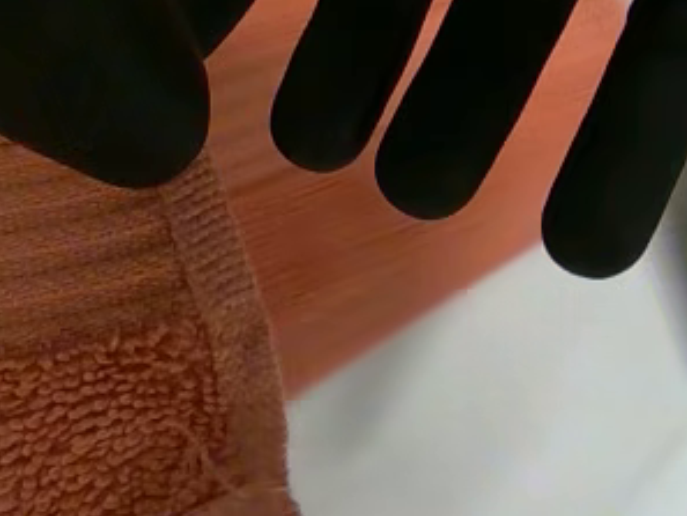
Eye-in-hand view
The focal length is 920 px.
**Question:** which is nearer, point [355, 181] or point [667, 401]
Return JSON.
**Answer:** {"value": "point [355, 181]"}

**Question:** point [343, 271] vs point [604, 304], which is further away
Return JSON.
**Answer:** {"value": "point [604, 304]"}

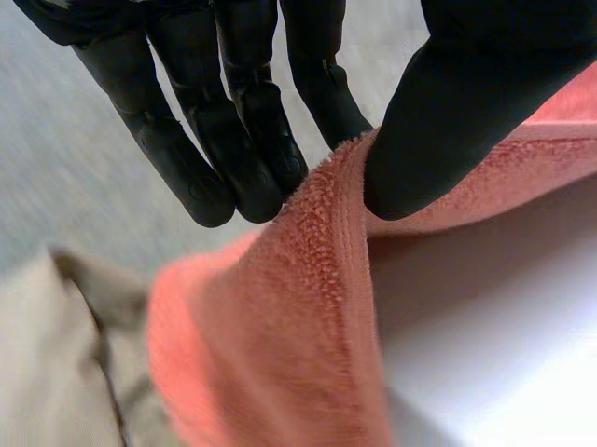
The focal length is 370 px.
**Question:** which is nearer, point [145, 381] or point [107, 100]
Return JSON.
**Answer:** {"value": "point [145, 381]"}

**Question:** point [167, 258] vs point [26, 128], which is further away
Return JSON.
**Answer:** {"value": "point [167, 258]"}

